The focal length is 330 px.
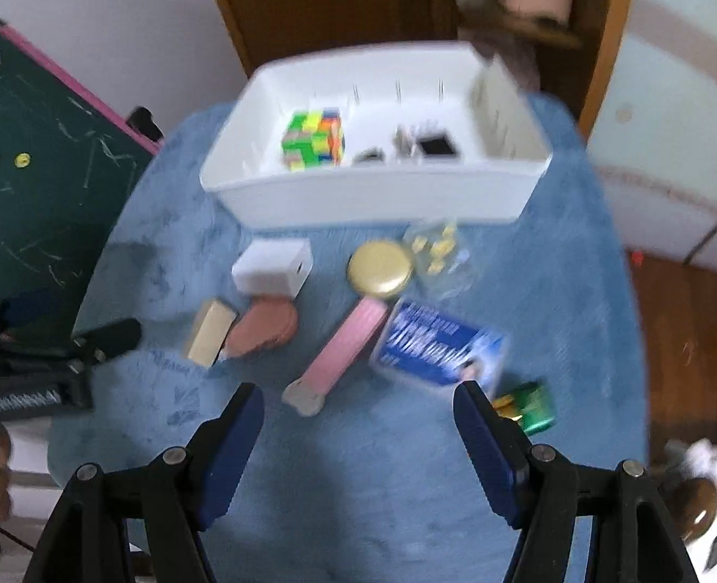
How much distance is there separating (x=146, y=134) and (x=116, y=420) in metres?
0.593

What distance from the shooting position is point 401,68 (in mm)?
363

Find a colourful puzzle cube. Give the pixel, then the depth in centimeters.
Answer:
(313, 139), 31.4 centimeters

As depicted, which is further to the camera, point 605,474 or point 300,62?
point 300,62

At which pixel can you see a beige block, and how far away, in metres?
(211, 332), 0.262 metres

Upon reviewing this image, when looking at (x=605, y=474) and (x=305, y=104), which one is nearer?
(x=605, y=474)

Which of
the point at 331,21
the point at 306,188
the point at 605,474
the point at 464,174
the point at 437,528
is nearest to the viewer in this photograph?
the point at 605,474

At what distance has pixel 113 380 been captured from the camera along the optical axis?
0.284 m

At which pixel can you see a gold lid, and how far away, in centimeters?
(381, 268), 27.8 centimeters

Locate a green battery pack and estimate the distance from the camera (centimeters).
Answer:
(528, 404), 19.1 centimeters

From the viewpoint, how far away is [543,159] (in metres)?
0.226

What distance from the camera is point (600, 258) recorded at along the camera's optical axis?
0.264 metres

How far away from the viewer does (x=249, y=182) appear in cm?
25.9

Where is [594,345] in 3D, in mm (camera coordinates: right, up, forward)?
(203, -45, 231)

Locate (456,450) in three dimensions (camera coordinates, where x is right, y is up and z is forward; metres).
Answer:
(0.072, -0.116, 0.218)

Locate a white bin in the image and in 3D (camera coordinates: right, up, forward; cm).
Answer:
(371,200), at (1.2, 7.9, 28.0)

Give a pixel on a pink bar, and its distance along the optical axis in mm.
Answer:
(342,351), 246 mm

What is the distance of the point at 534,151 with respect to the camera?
24.6 cm

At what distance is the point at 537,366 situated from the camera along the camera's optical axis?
234mm

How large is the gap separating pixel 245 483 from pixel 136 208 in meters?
0.407

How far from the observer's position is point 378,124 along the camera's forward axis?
1.284ft

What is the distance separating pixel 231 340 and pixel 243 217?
0.399 ft

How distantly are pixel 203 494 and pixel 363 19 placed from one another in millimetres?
1426
